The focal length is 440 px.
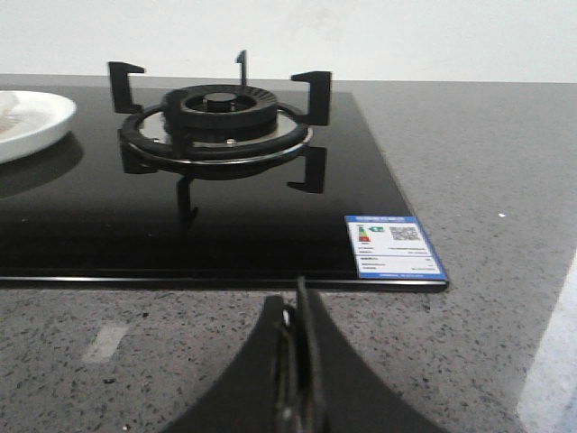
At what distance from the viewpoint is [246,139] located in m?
0.391

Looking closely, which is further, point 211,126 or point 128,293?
point 211,126

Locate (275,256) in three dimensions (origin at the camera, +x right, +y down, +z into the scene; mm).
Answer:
(-6, 29, 252)

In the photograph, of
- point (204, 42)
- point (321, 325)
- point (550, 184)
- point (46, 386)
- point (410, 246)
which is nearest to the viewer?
point (321, 325)

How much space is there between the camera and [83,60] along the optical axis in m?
0.676

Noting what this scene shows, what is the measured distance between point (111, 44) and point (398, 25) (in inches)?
16.83

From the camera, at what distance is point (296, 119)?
1.461ft

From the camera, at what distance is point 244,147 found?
37.0cm

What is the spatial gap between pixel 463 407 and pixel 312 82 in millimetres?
299

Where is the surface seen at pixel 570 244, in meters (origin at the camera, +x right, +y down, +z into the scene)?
(0.182, 0.024, 0.286)

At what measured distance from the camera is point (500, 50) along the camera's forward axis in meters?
0.682

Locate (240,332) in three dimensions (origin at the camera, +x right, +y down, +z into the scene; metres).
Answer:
(-0.021, 0.058, 0.206)

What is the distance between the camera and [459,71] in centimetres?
69.5

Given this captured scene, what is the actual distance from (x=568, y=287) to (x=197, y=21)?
1.922 feet

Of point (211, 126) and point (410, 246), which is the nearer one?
point (410, 246)

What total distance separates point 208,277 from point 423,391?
11.7 centimetres

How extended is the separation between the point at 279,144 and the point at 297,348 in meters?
0.303

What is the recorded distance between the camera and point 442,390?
18.1 centimetres

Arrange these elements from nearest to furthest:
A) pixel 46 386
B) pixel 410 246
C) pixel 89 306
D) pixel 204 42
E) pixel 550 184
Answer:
pixel 46 386 → pixel 89 306 → pixel 410 246 → pixel 550 184 → pixel 204 42

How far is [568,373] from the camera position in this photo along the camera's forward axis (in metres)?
0.192

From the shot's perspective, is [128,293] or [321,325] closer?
[321,325]

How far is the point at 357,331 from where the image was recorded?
20.8 centimetres

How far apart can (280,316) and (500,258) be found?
0.701 feet
